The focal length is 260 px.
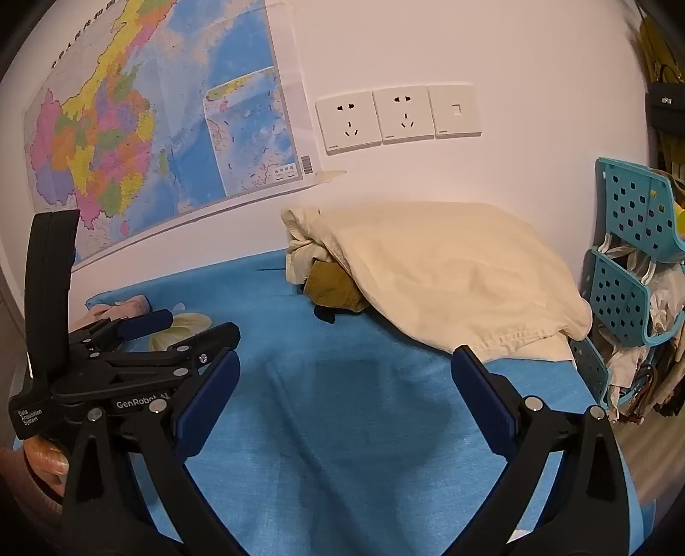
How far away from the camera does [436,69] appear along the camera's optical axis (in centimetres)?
28.0

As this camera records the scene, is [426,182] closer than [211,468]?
No

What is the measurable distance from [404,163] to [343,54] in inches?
7.77

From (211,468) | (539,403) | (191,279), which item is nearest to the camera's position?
(539,403)

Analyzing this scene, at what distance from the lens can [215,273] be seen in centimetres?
40.7

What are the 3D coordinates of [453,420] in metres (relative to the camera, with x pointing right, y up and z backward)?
(0.087, -0.109, -0.173)

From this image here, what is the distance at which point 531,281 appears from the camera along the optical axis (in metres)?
0.23

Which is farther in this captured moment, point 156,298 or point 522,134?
point 156,298

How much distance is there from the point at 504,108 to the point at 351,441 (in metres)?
0.48

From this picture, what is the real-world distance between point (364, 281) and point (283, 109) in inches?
11.27

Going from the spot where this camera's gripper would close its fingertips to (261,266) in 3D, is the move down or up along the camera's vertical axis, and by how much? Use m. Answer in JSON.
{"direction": "up", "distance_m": 0.060}

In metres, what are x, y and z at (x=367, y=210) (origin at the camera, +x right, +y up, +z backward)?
(0.035, 0.094, -0.339)

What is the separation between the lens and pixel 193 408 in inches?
2.64

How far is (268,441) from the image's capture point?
0.19 m

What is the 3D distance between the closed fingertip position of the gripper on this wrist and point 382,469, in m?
0.11

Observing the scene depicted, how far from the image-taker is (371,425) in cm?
18.7

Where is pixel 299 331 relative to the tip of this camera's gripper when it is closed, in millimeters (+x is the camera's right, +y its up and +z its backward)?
(-47, -18, -152)

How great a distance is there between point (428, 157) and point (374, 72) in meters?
0.15

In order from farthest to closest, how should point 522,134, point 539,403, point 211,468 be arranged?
1. point 522,134
2. point 211,468
3. point 539,403

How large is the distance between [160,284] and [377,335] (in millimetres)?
442

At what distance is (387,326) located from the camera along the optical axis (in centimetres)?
25.9

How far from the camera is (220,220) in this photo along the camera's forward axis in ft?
1.31

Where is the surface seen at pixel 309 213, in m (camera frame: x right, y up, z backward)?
(-0.040, 0.088, -0.330)

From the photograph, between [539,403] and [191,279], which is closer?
[539,403]

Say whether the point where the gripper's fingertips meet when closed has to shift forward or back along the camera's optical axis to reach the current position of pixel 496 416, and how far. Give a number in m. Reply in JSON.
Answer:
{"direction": "back", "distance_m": 0.061}

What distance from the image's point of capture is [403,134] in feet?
1.08

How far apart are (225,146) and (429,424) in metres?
0.44
